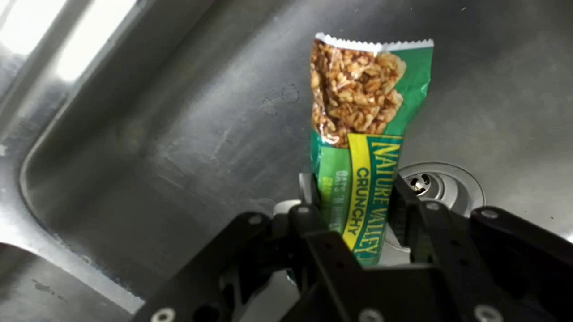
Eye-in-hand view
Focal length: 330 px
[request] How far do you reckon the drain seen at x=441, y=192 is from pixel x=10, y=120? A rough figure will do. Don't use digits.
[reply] Three hundred sixty-eight millimetres.
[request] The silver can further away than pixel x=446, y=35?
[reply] Not in view.
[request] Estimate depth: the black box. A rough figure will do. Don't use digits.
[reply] Black box not found.
